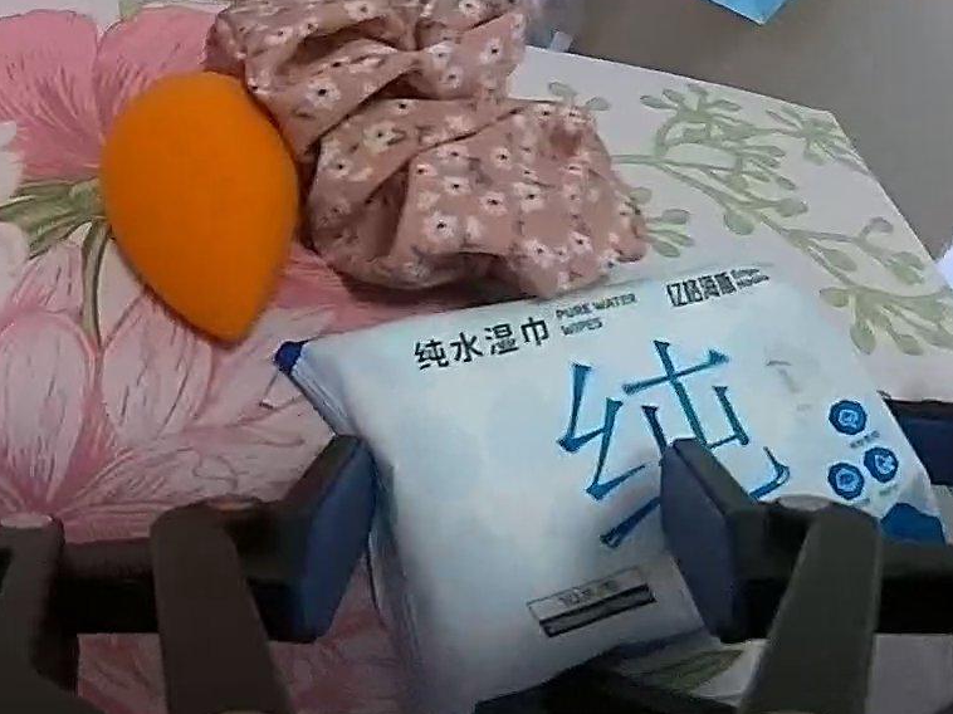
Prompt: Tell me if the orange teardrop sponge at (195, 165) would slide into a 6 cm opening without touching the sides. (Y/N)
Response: Y

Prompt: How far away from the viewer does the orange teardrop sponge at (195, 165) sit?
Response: 6.5 in

